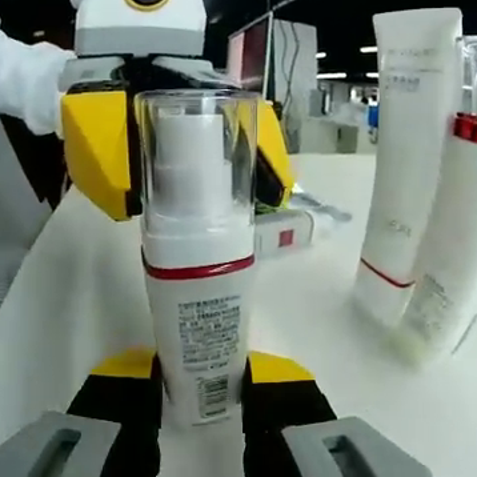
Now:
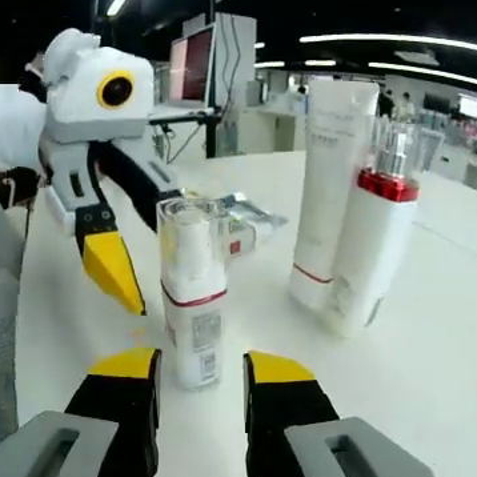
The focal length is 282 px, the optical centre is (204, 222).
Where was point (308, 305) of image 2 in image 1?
[380, 321]
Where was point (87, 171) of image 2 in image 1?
moved
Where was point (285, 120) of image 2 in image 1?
[348, 131]
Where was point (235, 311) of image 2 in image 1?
[276, 315]
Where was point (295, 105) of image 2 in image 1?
[357, 116]
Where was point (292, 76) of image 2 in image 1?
[354, 89]
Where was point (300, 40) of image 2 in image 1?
[360, 50]
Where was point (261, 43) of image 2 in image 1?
[322, 53]
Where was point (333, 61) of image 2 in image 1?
hidden
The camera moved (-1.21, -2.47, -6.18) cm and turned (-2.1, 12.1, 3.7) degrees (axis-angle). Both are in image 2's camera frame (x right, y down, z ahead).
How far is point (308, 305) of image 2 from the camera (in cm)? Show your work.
In image 1: (380, 321)
Lens distortion: too large to triangulate
Depth ~ 23.3 cm
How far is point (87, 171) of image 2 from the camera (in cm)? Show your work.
In image 1: it moved, so can't triangulate
Depth ~ 17.5 cm
